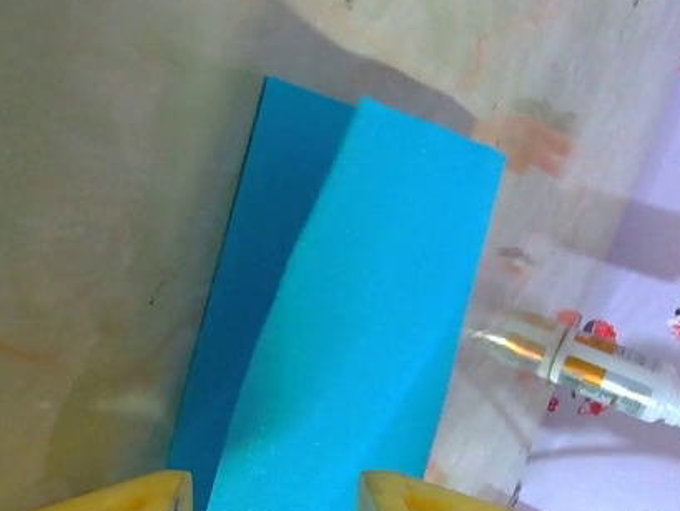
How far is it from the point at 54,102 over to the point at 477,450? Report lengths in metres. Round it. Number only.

0.35

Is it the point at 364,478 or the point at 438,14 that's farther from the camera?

point at 438,14

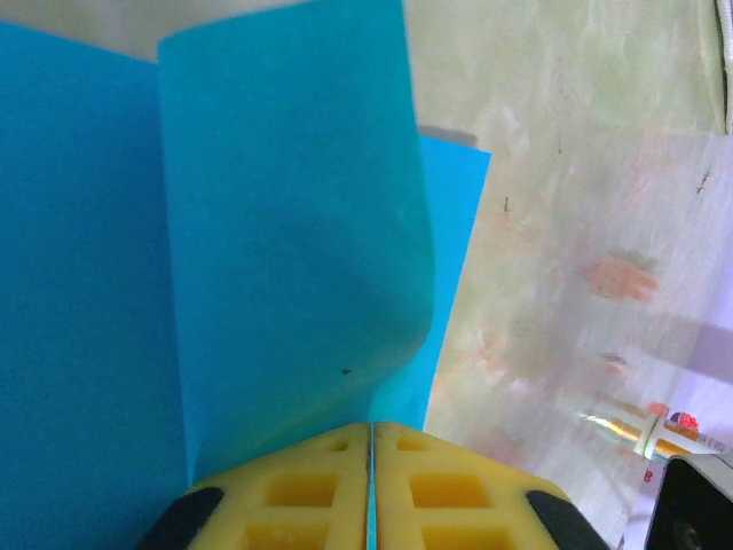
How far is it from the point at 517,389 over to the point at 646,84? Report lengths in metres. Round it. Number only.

0.12

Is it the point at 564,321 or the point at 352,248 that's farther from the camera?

point at 564,321

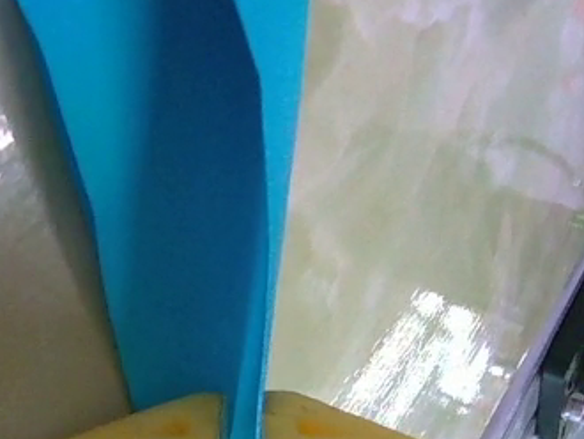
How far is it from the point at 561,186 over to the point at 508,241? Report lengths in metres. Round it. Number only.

0.05

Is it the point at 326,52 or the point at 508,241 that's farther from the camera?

point at 508,241

